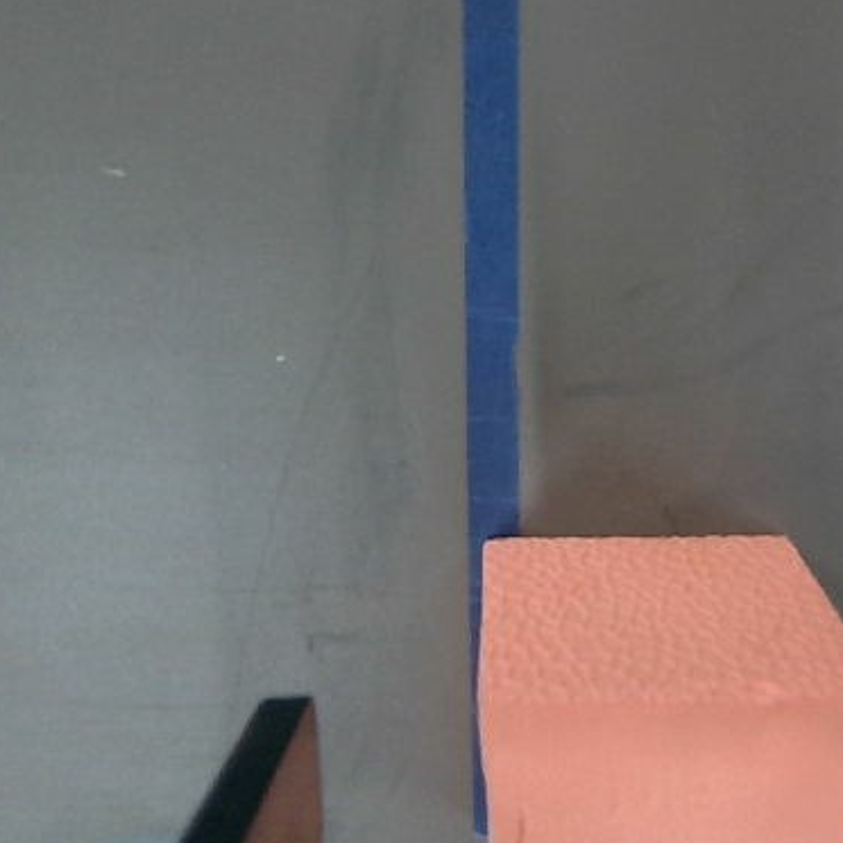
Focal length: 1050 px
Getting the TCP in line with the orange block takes 7 mm right and 6 mm up.
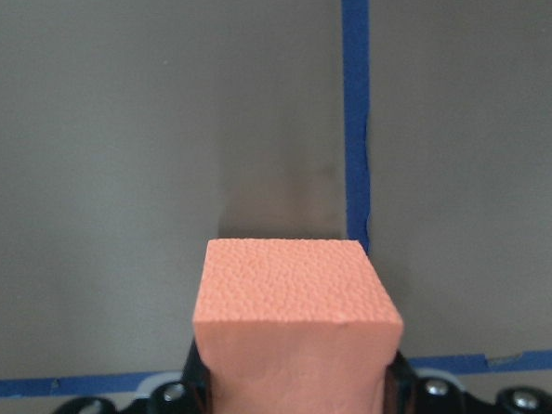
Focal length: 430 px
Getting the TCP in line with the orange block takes 0 mm right and 26 mm up.
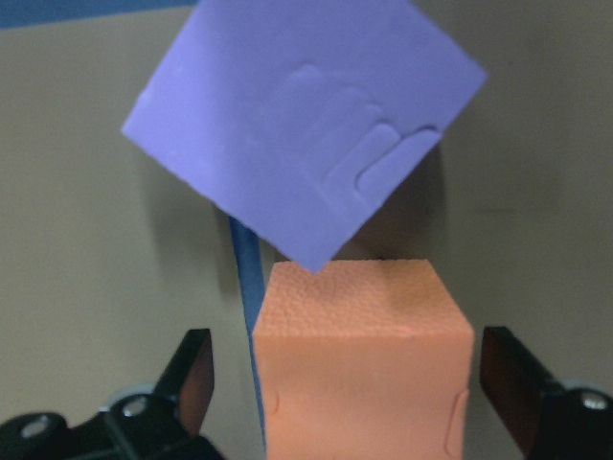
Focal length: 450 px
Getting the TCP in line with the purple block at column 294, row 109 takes 15 mm left and 76 mm up.
